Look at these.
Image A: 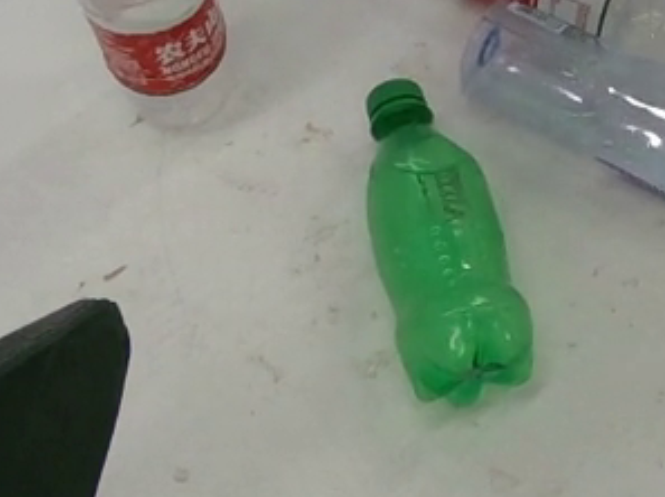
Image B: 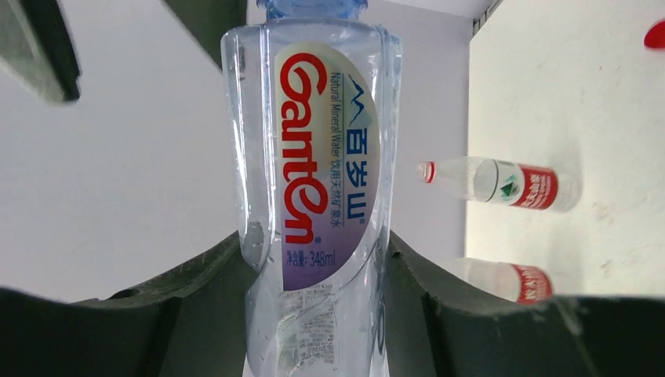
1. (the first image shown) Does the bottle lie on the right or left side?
right
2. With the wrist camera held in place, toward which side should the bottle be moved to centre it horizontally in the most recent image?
left
